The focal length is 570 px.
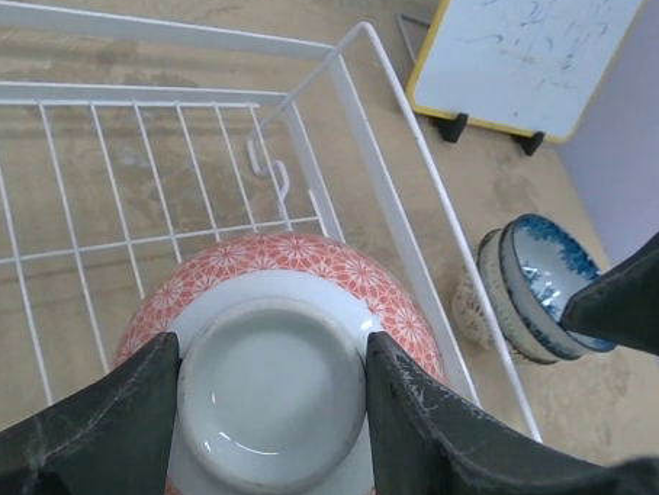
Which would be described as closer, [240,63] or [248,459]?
[248,459]

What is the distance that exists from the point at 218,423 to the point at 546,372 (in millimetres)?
467

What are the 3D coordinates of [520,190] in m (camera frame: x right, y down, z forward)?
(0.212, -0.063, 0.638)

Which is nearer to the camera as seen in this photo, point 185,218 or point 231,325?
point 231,325

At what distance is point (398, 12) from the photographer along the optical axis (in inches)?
24.81

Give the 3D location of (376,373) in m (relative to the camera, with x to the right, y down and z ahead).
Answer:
(0.010, 0.027, 0.121)

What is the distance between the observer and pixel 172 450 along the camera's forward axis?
0.13 meters

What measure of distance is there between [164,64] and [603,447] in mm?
520

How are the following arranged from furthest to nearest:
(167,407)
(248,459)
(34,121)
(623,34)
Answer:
(623,34)
(34,121)
(248,459)
(167,407)

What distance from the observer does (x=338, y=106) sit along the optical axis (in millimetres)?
503

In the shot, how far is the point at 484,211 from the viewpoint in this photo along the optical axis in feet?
1.90

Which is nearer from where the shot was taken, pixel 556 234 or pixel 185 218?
pixel 185 218

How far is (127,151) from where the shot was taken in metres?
0.36

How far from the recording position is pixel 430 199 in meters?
0.53

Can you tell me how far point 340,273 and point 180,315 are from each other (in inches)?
1.86

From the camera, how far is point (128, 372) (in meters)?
0.11

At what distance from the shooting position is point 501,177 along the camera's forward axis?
2.049 feet

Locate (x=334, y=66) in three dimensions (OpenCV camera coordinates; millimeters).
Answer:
(3, -110, 344)

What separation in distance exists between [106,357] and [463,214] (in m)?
0.37

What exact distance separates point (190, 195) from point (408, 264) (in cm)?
15.3

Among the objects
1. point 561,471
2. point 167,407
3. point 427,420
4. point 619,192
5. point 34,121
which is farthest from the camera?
point 619,192

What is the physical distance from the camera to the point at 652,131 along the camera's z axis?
68.6 cm

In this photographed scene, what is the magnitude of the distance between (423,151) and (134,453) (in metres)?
0.24
